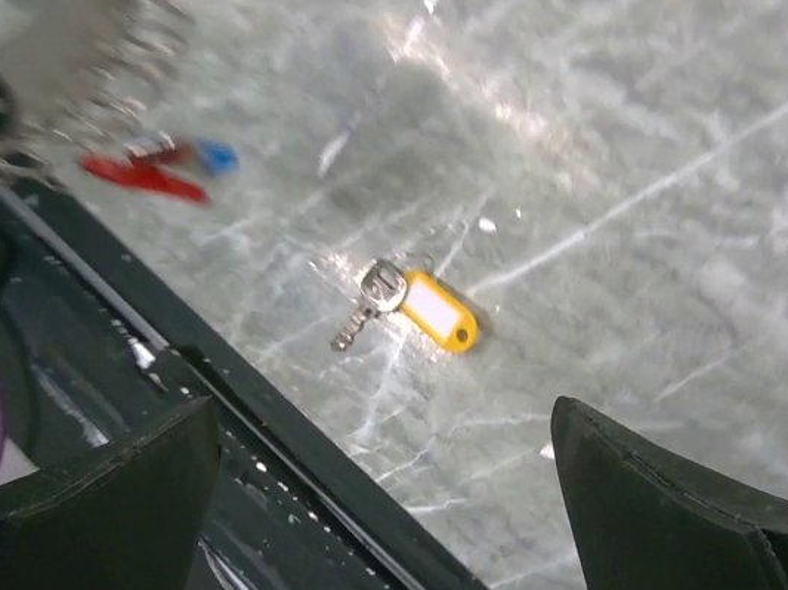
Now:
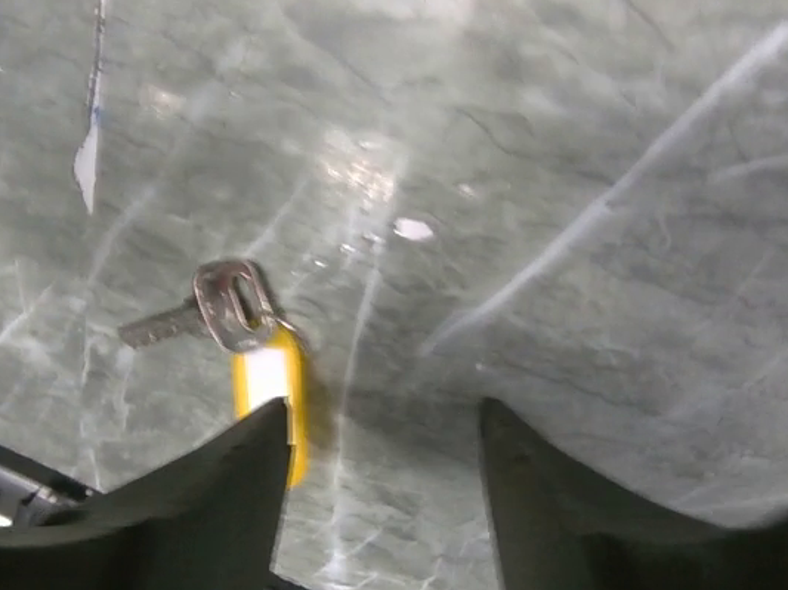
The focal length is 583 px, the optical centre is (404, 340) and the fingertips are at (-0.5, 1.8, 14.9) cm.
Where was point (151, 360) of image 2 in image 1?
[311, 264]
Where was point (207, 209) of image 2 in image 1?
[384, 188]
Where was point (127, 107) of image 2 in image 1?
[367, 130]
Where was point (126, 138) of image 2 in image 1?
[359, 144]
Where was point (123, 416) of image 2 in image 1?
[274, 296]
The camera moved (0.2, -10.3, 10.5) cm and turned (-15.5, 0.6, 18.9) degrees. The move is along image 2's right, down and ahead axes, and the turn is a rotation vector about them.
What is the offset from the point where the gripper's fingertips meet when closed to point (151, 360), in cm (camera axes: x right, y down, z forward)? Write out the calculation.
Match in image 1: (311, 264)
Lens distortion: small
Corrected for the turn = (311, 264) rotated by (15.5, -0.6, -18.9) degrees = (250, 135)
Disparity in y = 135 − 360 = -225 px
Pixels from centre = 135 − 340 = -205 px
Depth = (focal length × move down − pixels from centre × move ahead) / disparity = (583 × (-10.3) − (-205) × 10.5) / (-225) = (-6004.9 − (-2152.5)) / (-225) = -3852.4 / (-225) = 17.1 cm
Right of the camera = (x − centre x) × depth / focal length = (151 − 404) × 17.1 / 583 = -7.4 cm
Down from the camera = (y − centre y) × depth / focal length = (360 − 340) × 17.1 / 583 = 0.6 cm
From the fingertips = (right, down, depth) − fingertips = (-7.4, 0.6, 17.1) − (-0.5, 1.8, 14.9) = (-6.9, -1.2, 2.2) cm
Between the fingers? no
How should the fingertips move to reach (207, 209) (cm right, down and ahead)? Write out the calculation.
Match in image 1: (384, 188)
Lens distortion: small
Corrected for the turn = (384, 188) rotated by (15.5, -0.6, -18.9) degrees = (294, 23)
Disparity in y = 23 − 209 = -186 px
Pixels from centre = 23 − 340 = -317 px
Depth = (focal length × move down − pixels from centre × move ahead) / disparity = (583 × (-10.3) − (-317) × 10.5) / (-186) = (-6004.9 − (-3328.5)) / (-186) = -2676.4 / (-186) = 14.4 cm
Right of the camera = (x − centre x) × depth / focal length = (207 − 404) × 14.4 / 583 = -4.9 cm
Down from the camera = (y − centre y) × depth / focal length = (209 − 340) × 14.4 / 583 = -3.2 cm
From the fingertips = (right, down, depth) − fingertips = (-4.9, -3.2, 14.4) − (-0.5, 1.8, 14.9) = (-4.4, -5.0, -0.5) cm
Between the fingers? no
